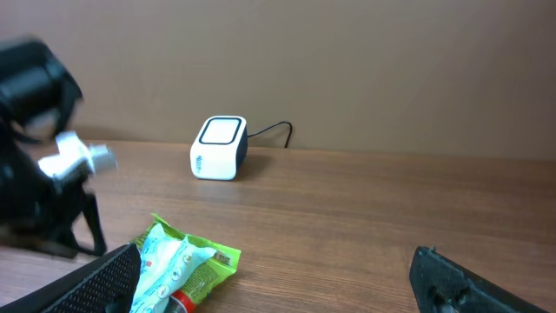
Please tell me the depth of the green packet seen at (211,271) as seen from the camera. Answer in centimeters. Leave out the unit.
29.1
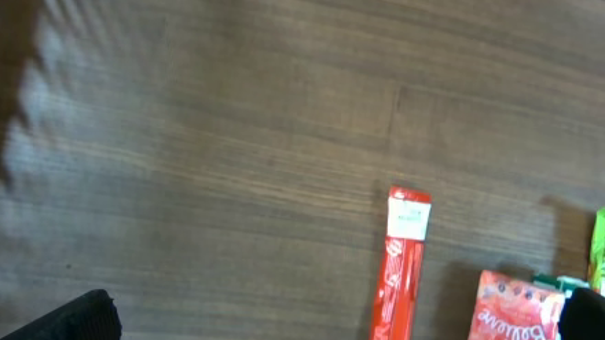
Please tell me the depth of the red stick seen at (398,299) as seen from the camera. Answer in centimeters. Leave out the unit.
29.1
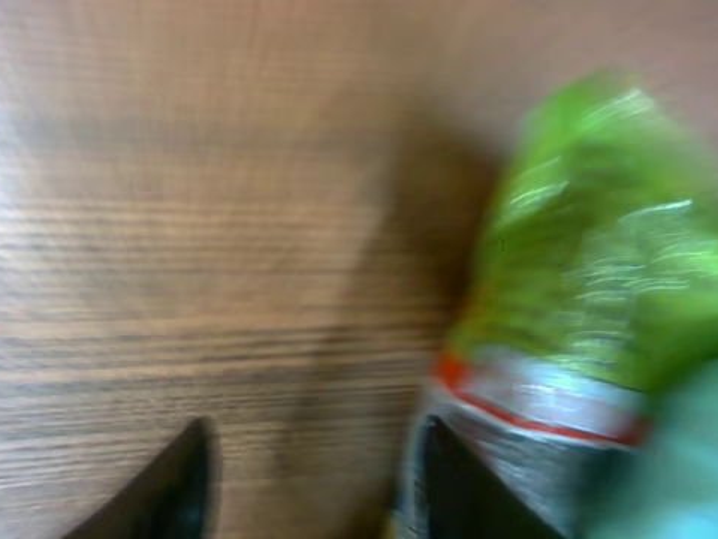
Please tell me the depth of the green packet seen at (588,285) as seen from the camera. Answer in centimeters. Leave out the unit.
9.6
